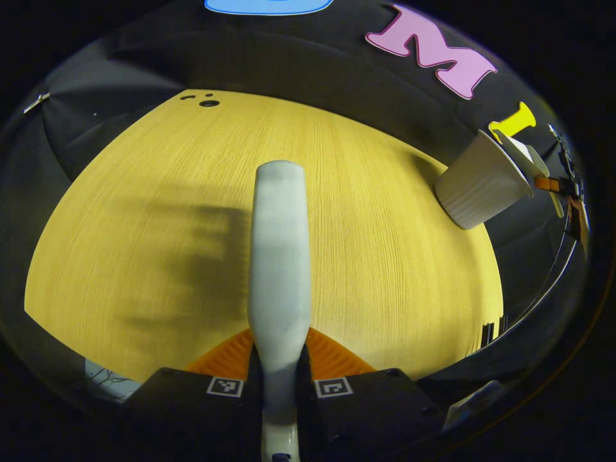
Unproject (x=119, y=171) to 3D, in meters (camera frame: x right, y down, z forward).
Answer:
(-0.296, -0.115, 0.209)

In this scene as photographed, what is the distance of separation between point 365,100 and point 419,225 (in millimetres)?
418

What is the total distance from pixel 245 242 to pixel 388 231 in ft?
0.75

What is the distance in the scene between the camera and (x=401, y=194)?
0.40 metres

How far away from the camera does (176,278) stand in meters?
0.18

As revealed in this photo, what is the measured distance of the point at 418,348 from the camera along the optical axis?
23.0cm

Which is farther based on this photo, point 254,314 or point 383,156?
point 383,156

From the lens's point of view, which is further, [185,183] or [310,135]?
[310,135]

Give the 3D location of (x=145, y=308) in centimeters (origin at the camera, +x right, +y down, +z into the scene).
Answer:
(-16.5, 9.3, 14.8)

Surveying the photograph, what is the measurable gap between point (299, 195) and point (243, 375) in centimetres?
12.9

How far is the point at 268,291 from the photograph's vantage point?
106 millimetres

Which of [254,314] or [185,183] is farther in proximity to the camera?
[185,183]

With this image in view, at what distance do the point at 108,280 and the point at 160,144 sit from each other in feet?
0.90

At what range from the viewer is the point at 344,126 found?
49.0 cm

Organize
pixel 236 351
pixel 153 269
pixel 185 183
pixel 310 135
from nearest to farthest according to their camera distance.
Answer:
pixel 236 351 < pixel 153 269 < pixel 185 183 < pixel 310 135

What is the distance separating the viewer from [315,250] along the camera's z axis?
0.26 metres

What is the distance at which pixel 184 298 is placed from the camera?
0.567 ft

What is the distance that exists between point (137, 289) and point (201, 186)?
17.6cm

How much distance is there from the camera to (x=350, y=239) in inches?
11.31

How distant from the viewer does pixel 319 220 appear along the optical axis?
286 mm

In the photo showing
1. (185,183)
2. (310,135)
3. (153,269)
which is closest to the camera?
(153,269)

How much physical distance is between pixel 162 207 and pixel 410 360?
0.42 metres

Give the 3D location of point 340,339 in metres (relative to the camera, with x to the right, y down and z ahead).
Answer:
(0.042, 0.142, 0.206)
